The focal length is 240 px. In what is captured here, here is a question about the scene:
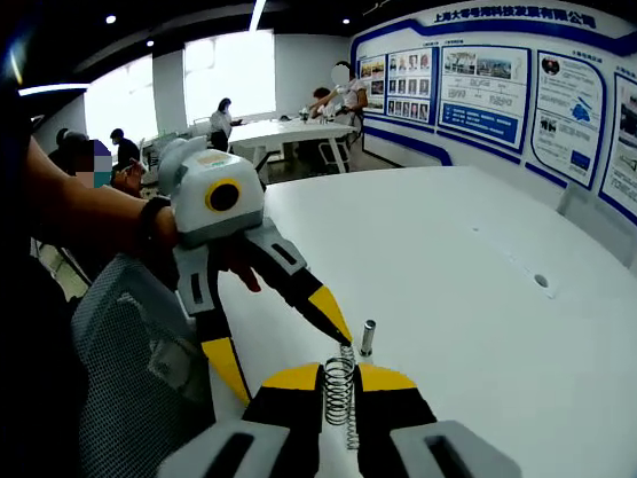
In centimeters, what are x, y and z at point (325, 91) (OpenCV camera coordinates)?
(6.2, -215.5, 304.9)

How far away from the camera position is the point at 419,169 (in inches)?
36.43

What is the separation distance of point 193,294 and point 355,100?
272.6cm

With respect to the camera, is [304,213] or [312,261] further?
[304,213]

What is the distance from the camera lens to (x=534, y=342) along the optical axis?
0.227 m

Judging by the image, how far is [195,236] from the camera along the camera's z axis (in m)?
0.172

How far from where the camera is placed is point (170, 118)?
11.246 ft

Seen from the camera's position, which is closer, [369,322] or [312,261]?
[369,322]

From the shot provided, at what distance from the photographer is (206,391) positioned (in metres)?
0.238

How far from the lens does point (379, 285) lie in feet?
1.204

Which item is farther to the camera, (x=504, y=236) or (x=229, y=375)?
(x=504, y=236)

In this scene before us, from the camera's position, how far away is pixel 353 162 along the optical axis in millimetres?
2841

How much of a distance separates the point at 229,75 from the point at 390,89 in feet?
9.235

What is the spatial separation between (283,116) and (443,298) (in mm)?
3709

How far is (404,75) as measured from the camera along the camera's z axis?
274.0 cm

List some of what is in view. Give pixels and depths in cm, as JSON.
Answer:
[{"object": "pin", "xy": [367, 338], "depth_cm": 24.7}, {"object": "spring", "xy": [337, 388], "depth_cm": 10.9}]

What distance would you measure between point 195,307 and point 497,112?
266.3cm

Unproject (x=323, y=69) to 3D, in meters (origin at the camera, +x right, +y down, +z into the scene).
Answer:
(0.019, -3.321, 3.884)
